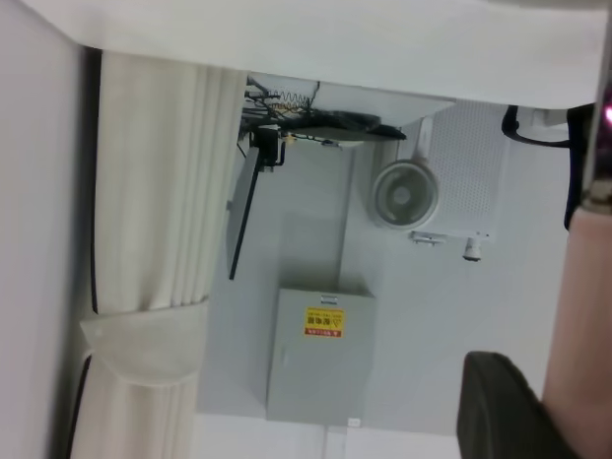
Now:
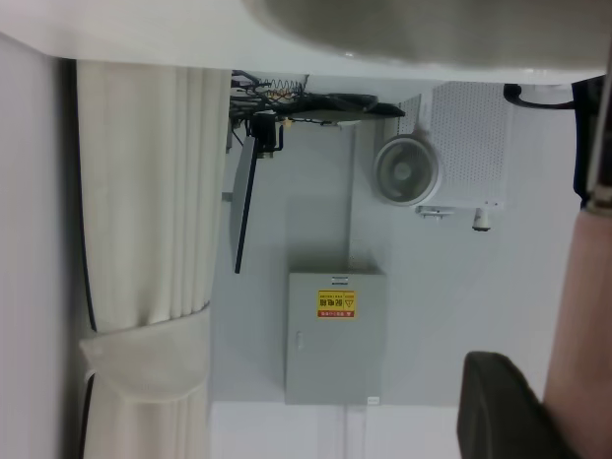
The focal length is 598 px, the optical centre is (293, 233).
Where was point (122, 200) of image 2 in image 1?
[135, 187]
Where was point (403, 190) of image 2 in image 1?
[400, 214]
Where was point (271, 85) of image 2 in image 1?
[280, 97]
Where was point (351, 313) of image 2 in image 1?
[338, 333]
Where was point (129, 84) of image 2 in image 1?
[151, 77]
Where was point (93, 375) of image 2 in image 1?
[90, 356]
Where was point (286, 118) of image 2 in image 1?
[289, 134]
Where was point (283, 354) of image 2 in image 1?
[267, 369]
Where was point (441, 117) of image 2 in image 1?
[439, 146]
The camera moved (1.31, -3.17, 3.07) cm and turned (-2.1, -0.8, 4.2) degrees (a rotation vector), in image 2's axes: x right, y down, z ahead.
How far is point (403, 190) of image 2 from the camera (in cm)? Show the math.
In image 1: (400, 214)
Lens distortion: small
Corrected for the turn = (400, 214) rotated by (2.1, 0.8, -4.2) degrees = (406, 184)
Shift in y = 184 - 190 = -6 px, too small to triangulate
Estimated depth: about 301.9 cm
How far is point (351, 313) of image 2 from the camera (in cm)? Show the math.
In image 1: (338, 333)
Lens distortion: small
Corrected for the turn = (338, 333) rotated by (2.1, 0.8, -4.2) degrees = (353, 307)
Shift in y = 307 - 313 = -6 px, too small to triangulate
Estimated depth: about 318.7 cm
